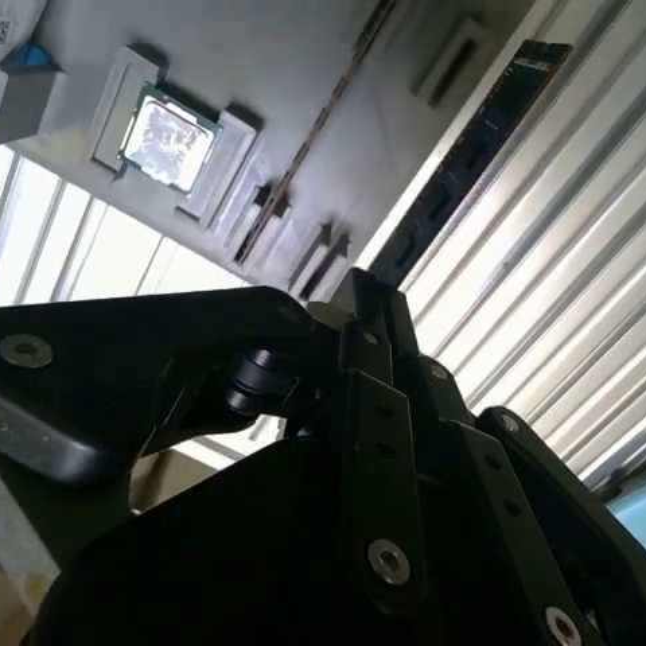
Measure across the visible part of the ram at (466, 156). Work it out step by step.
Real size ≈ 7.5 cm
Edges: (379, 277), (550, 43)
Size in the image = √((550 - 379)² + (277 - 43)²) = 290 px
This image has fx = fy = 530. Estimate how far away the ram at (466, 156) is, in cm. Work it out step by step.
Depth = focal length × real size / size in the image = 530 × 7.5 / 290 = 13.7 cm
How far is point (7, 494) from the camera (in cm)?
6.3
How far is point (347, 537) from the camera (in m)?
0.062
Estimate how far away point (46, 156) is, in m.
0.252
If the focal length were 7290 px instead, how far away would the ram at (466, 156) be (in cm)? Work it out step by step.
Depth = focal length × real size / size in the image = 7290 × 7.5 / 290 = 188.5 cm
